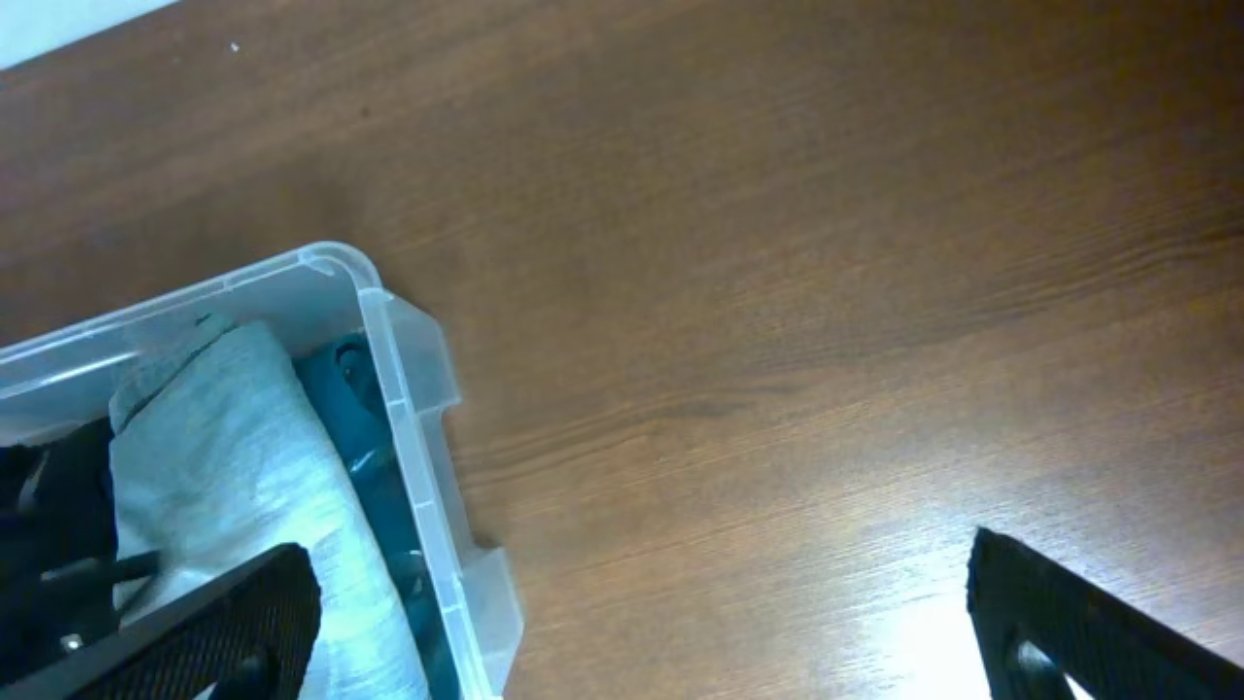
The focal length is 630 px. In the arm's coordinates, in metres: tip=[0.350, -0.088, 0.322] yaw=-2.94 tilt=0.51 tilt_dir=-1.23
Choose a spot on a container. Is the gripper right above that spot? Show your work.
Container: at (313, 290)
Spot straight below the gripper: (657, 438)
Offset right in the image ≈ -0.191 m
Offset up in the image ≈ 0.086 m
Image right, in the arm's axes = (cos(yaw), sin(yaw)) = (cos(-2.94), sin(-2.94)) = (-0.980, -0.200)
Image up, in the arm's axes = (-sin(yaw), cos(yaw)) = (0.200, -0.980)
Move = offset right × image right + offset up × image up = -0.191 × (-0.980, -0.200) + 0.086 × (0.200, -0.980) = (0.204, -0.046) m
Goal = tip + move = (0.350, -0.088) + (0.204, -0.046) = (0.554, -0.134) m
Length of the move = √(0.204² + (-0.046)²) = 0.209 m
Lined up (within 0.02 m)? 0.209 ≥ 0.02, so no
